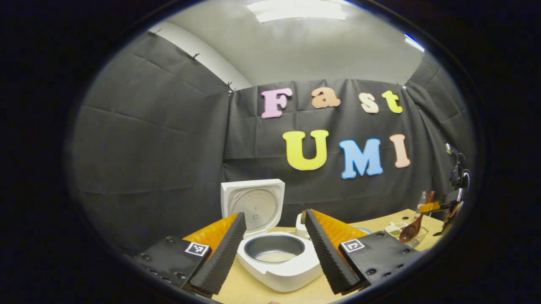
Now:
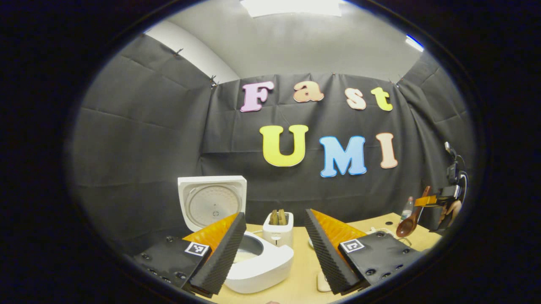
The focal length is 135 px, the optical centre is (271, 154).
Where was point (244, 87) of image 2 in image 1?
[263, 93]
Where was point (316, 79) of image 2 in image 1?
[331, 84]
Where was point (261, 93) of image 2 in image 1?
[280, 99]
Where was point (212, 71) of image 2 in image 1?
[227, 77]
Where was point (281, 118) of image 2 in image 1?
[302, 124]
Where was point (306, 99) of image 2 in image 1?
[324, 105]
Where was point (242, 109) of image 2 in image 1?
[263, 115]
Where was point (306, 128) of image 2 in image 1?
[326, 133]
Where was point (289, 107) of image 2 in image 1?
[309, 113]
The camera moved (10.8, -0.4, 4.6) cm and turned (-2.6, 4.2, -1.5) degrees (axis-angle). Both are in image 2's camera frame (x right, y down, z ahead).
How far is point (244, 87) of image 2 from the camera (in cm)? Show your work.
Same point in image 1: (263, 93)
Lens distortion: too large to triangulate
Depth ≈ 117.8 cm
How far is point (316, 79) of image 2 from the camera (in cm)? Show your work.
Same point in image 1: (331, 84)
Lens distortion: too large to triangulate
Depth ≈ 103.3 cm
